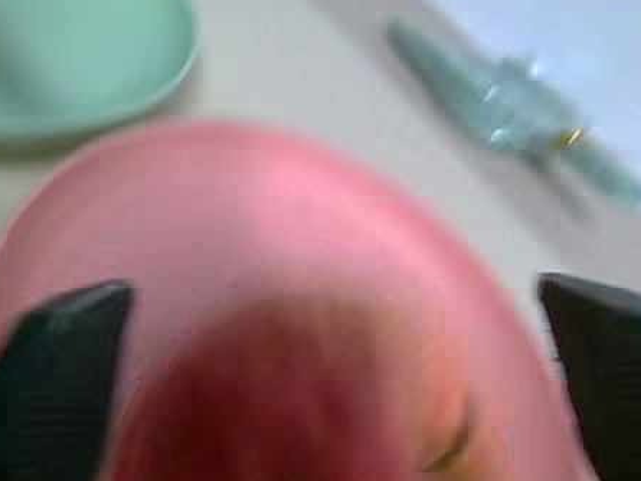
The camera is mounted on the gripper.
### Which has the larger distance to the camera, the spot at [448, 386] or the spot at [7, 275]?
A) the spot at [7, 275]
B) the spot at [448, 386]
B

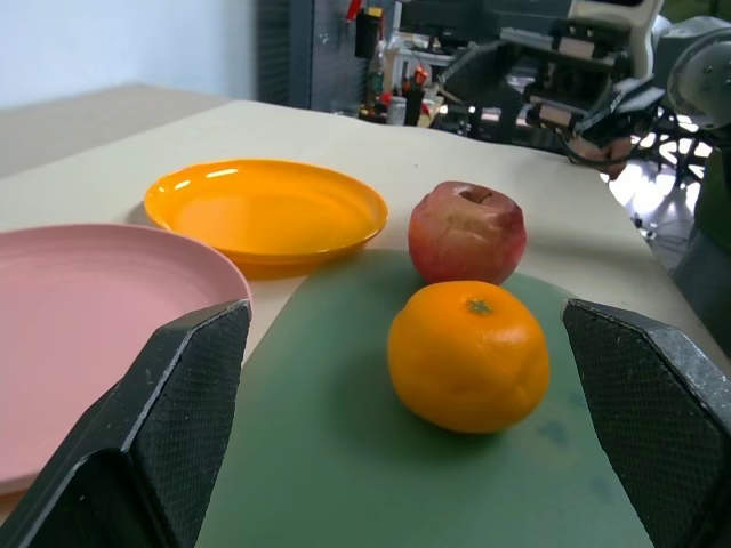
### Which has the larger distance to the camera, the spot at [332, 319] or the spot at [465, 316]?
A) the spot at [332, 319]
B) the spot at [465, 316]
A

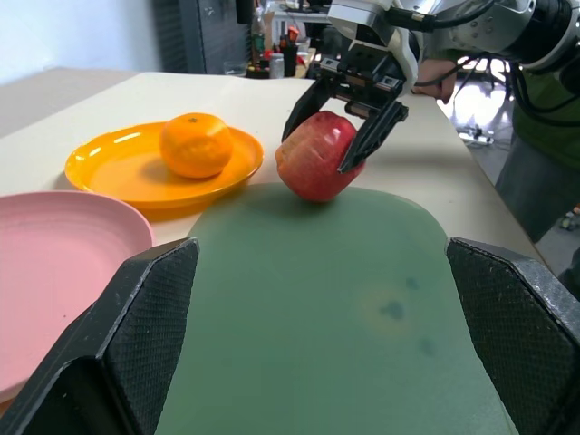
### Which has the larger distance to the camera, the spot at [297, 138] or the spot at [308, 313]?
A) the spot at [297, 138]
B) the spot at [308, 313]
A

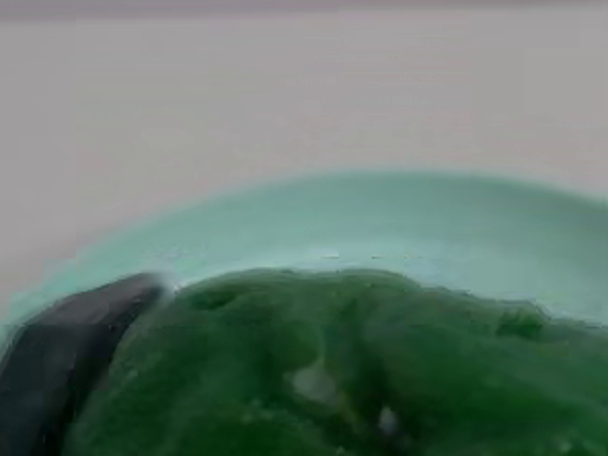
### Which has the larger distance to the camera, the spot at [272, 120] or the spot at [337, 321]?
A) the spot at [272, 120]
B) the spot at [337, 321]
A

